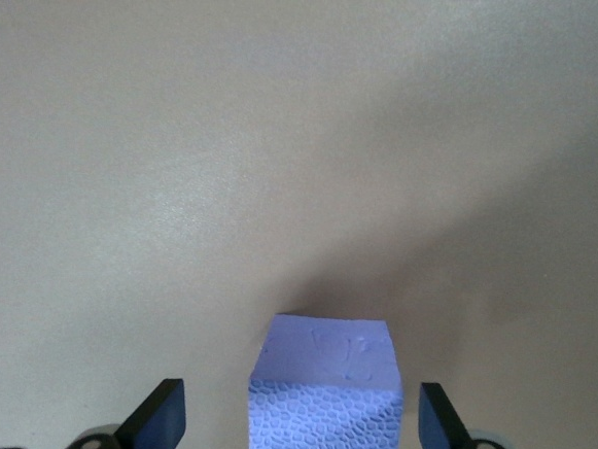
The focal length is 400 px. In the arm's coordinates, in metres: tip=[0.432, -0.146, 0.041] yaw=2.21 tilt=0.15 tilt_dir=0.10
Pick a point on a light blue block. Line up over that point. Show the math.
Light blue block: at (325, 386)
Going straight down, the gripper lands at: (302, 402)
Error right in the picture ~ 0.011 m
Error up in the picture ~ 0.014 m
Picture right, in the arm's axes = (cos(yaw), sin(yaw)) = (cos(2.21), sin(2.21)) = (-0.597, 0.803)
Picture up, in the arm's axes = (-sin(yaw), cos(yaw)) = (-0.803, -0.597)
Move = error right * picture right + error up * picture up = 0.011 * (-0.597, 0.803) + 0.014 * (-0.803, -0.597) = (-0.018, 0.000) m
Target = tip + move = (0.432, -0.146) + (-0.018, 0.000) = (0.414, -0.146) m
Length of the move = sqrt((-0.018)**2 + 0.000**2) = 0.018 m
Lined up already (within 0.02 m)? 0.018 < 0.02, so yes
